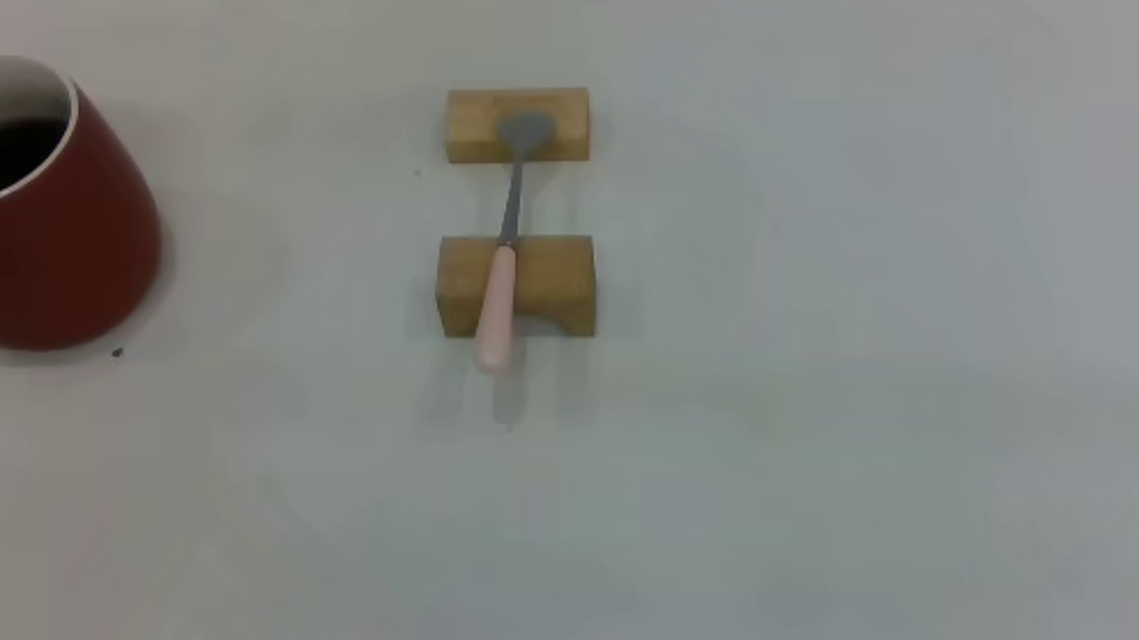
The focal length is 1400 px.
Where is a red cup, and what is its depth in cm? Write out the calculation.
Location: (42, 263)
Edges: (34, 63), (34, 348)
Size in the image = 348 - 63 = 285 px
Physical size ≈ 10.7 cm
Distance = focal length * physical size / size in the image = 1400 * 10.7 / 285 = 52.6 cm
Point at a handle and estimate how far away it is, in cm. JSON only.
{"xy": [493, 334], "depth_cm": 52.4}
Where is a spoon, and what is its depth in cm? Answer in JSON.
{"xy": [523, 132], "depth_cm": 58.7}
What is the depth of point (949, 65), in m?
0.617
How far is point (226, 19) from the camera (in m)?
0.640
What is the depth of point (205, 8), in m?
0.644
